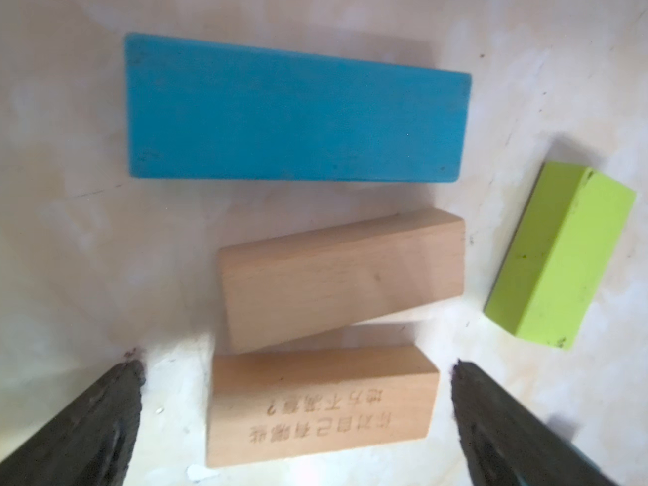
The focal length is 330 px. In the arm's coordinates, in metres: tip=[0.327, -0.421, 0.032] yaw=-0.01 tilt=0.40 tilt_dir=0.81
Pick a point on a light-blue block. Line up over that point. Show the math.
Light-blue block: pixel (235, 112)
Where the gripper would land: (289, 383)
Offset right in the picture ≈ -0.014 m
Offset up in the picture ≈ 0.071 m
Picture right, in the arm's axes = (cos(yaw), sin(yaw)) = (cos(-0.01), sin(-0.01)) = (1.000, -0.010)
Picture up, in the arm's axes = (-sin(yaw), cos(yaw)) = (0.010, 1.000)
Move = offset right × picture right + offset up × picture up = -0.014 × (1.000, -0.010) + 0.071 × (0.010, 1.000) = (-0.013, 0.071) m
New position = tip + move = (0.327, -0.421) + (-0.013, 0.071) = (0.314, -0.350) m
Length of the move = √((-0.013)² + 0.071²) = 0.072 m
Lined up already (within 0.02 m)? 0.072 ≥ 0.02, so no
